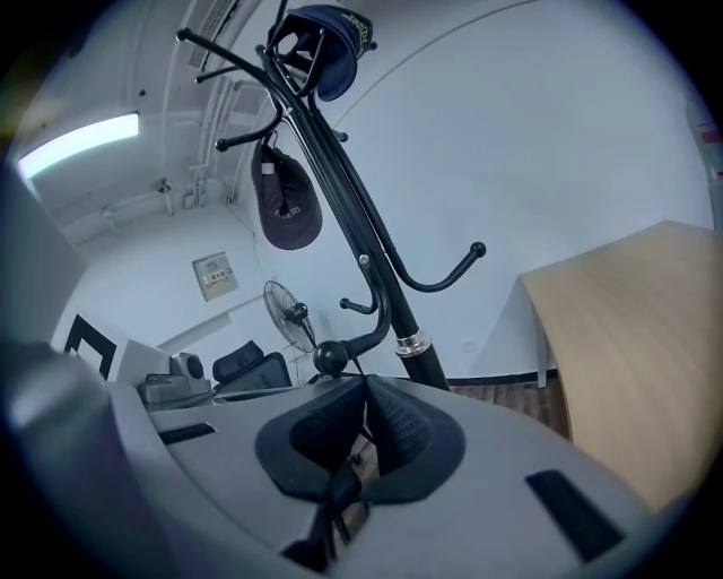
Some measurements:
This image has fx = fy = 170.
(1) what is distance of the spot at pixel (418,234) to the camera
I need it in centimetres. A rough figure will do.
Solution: 95 centimetres
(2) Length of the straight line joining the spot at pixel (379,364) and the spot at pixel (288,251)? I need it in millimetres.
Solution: 1568 millimetres
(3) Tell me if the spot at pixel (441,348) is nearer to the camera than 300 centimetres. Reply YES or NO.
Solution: YES
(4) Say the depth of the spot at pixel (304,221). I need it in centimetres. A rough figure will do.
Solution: 36 centimetres
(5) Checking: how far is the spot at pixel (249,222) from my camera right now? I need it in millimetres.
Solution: 2169 millimetres
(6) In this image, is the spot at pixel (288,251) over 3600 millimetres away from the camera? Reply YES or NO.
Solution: NO
